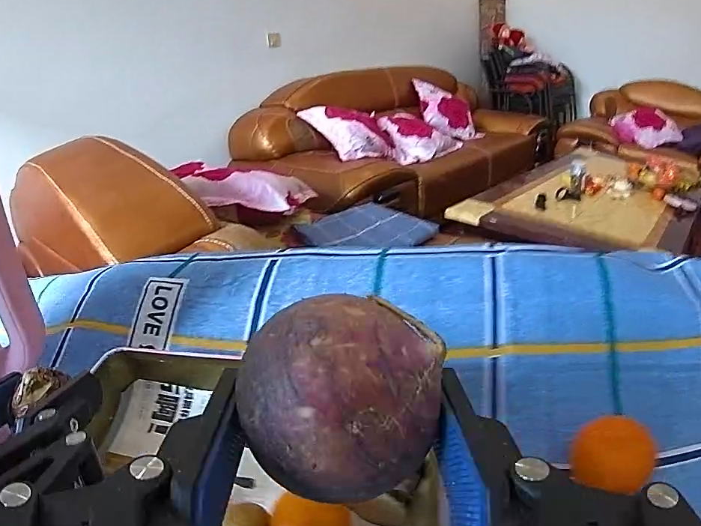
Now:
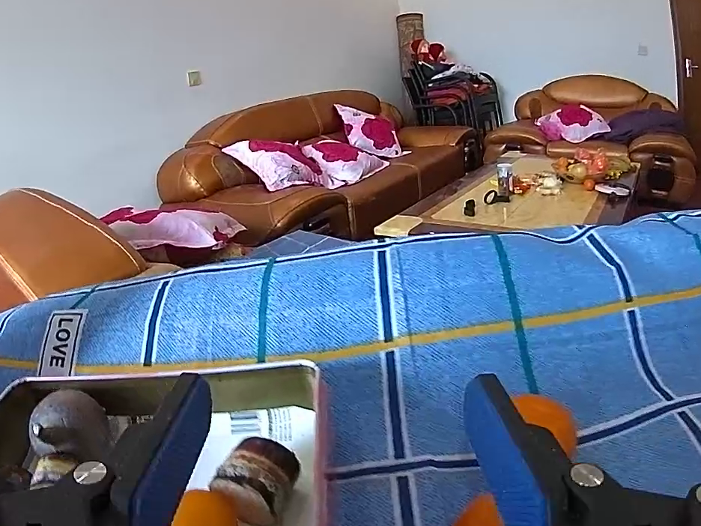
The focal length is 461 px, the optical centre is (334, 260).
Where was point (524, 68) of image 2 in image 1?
[602, 65]
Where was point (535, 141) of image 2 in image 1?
[608, 141]
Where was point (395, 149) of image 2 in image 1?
[469, 131]
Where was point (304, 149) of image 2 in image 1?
[379, 121]
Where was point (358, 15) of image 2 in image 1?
out of view
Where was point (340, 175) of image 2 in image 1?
[413, 151]
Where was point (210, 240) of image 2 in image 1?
[283, 205]
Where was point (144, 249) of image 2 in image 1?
[216, 207]
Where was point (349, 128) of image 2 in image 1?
[425, 105]
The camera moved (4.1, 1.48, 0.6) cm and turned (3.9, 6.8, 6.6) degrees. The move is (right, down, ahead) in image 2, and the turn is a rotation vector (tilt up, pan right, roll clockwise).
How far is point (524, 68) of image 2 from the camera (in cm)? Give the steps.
Same point in image 1: (602, 65)
Lens distortion: too large to triangulate
Estimated depth ~ 360.1 cm
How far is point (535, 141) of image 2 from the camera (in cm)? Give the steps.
Same point in image 1: (608, 141)
Lens distortion: too large to triangulate
Estimated depth ~ 292.9 cm
